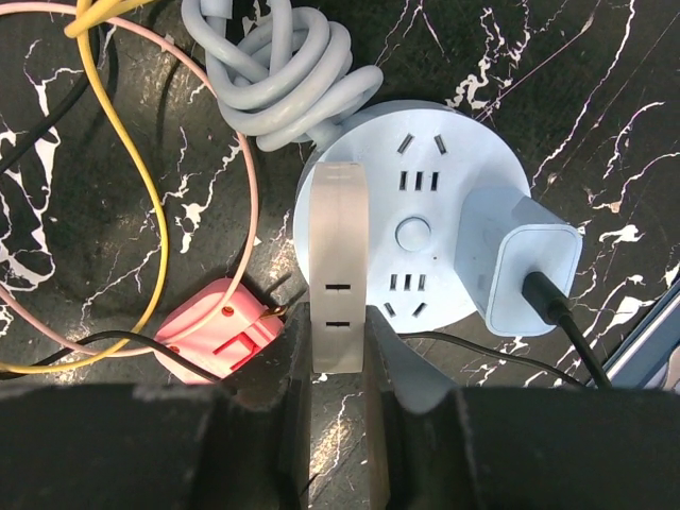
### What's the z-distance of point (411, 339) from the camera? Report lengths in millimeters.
232 mm

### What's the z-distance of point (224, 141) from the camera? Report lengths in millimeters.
182 mm

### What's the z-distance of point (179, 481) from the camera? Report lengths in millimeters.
32 mm

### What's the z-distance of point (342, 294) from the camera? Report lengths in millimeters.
122 mm

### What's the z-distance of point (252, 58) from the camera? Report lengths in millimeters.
148 mm

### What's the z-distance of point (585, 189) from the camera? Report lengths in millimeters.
204 mm

